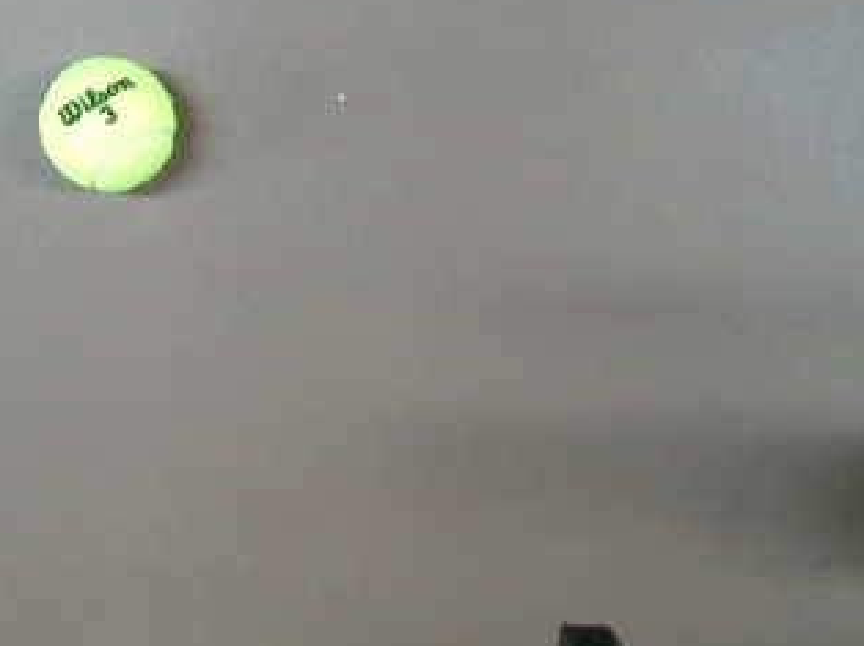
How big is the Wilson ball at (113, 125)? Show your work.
Actual size ≈ 6.9 cm
Edges: (38, 110), (176, 138)
Size in pixels = sqrt((176 - 38)^2 + (138 - 110)^2) = 141 px
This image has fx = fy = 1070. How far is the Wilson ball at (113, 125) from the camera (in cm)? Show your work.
Depth = focal length * actual size / size in pixels = 1070 * 6.9 / 141 = 52.4 cm
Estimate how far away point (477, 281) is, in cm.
59.0
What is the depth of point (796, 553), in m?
0.606
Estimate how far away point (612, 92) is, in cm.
57.7
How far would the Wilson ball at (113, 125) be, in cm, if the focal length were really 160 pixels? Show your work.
Depth = focal length * actual size / size in pixels = 160 * 6.9 / 141 = 7.8 cm
